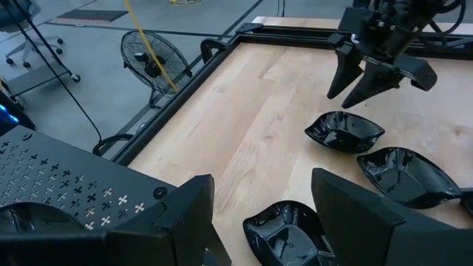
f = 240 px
Prompt: I want the one farther from the camera, the glossy leaf-like mini plate at pixel column 408, row 177 or the small glossy black plate at pixel column 345, row 132.
Response: The small glossy black plate, I'd say.

Prompt: I'd like to know the width of the small glossy black plate at pixel column 345, row 132. Answer in millimetres.
Response: About 90 millimetres, judging by the image.

